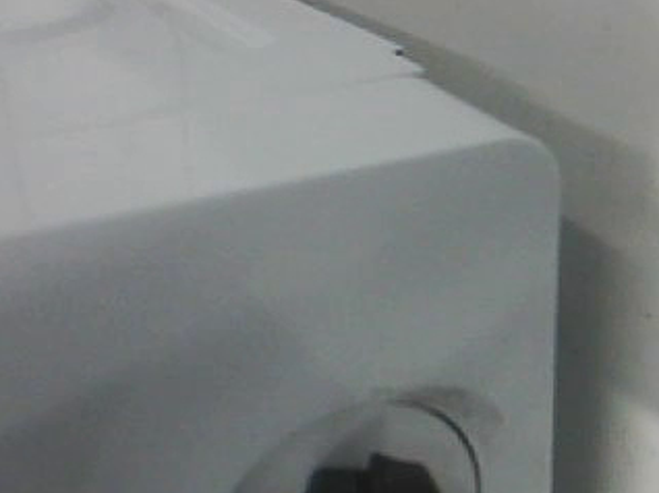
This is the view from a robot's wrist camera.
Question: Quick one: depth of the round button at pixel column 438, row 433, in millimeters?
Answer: Maybe 129 millimeters.

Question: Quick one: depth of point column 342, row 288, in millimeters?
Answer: Maybe 119 millimeters.

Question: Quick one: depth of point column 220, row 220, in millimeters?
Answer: Maybe 111 millimeters.

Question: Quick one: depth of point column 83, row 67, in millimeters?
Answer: Maybe 163 millimeters.

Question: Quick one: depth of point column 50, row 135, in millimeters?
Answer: Maybe 131 millimeters.

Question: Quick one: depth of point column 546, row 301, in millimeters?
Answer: Maybe 132 millimeters.

